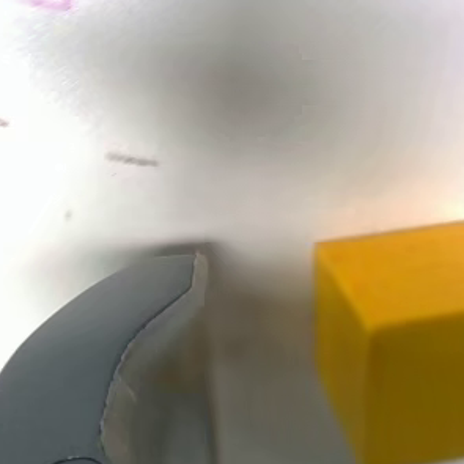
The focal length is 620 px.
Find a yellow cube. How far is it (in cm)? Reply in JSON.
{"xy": [441, 324], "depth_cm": 11.9}
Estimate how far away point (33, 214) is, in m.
0.139
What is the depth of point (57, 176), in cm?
13.5
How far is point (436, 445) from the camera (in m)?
0.133
